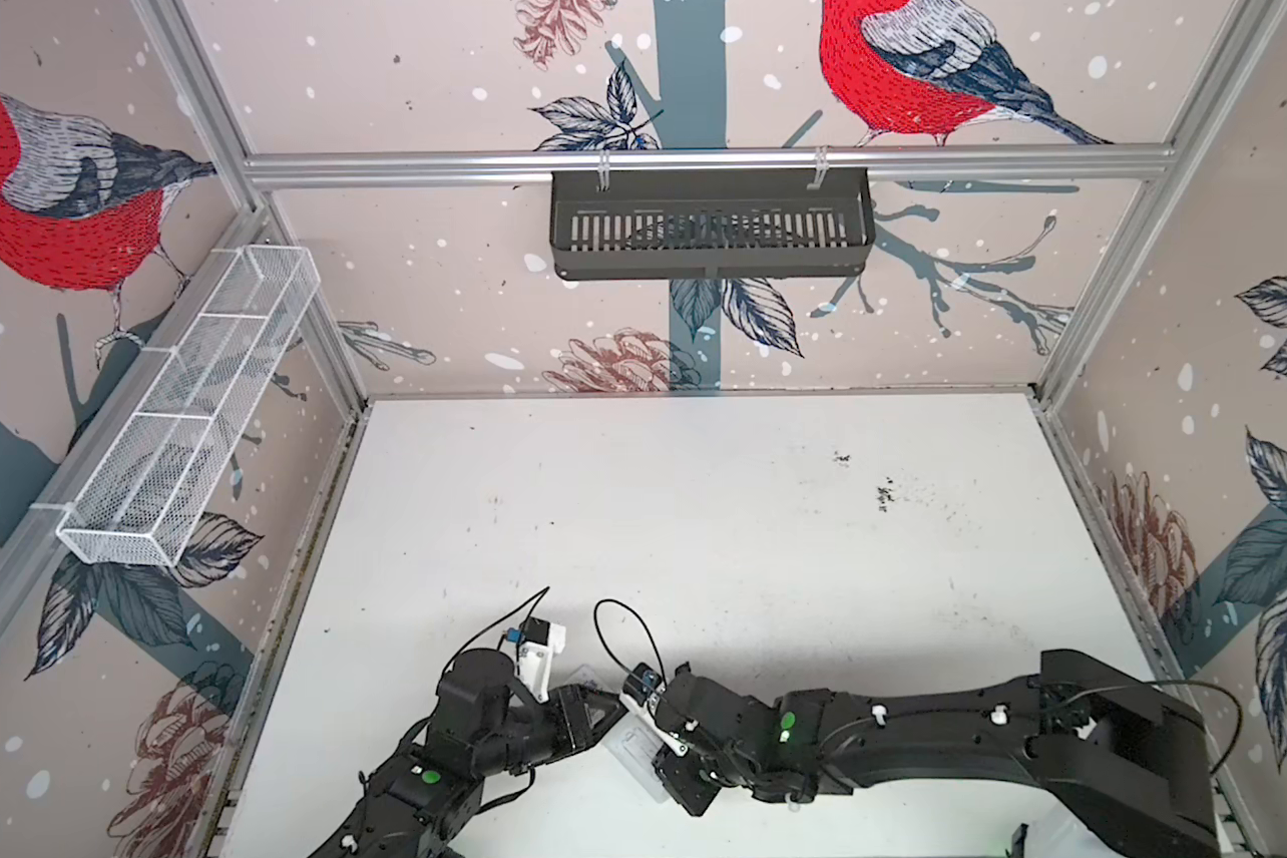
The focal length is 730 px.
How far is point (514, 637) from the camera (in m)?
0.782
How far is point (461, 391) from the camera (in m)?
1.305
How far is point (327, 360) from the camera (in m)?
1.218
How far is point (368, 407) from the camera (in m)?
1.283
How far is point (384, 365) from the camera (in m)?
1.262
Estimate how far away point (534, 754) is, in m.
0.724
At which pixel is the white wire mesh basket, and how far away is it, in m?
(144, 491), 0.729 m
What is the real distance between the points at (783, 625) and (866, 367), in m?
0.516
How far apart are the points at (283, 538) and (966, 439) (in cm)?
109.0
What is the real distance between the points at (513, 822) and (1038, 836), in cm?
53.4
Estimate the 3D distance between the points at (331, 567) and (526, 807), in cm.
45.8
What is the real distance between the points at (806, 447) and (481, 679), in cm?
68.1
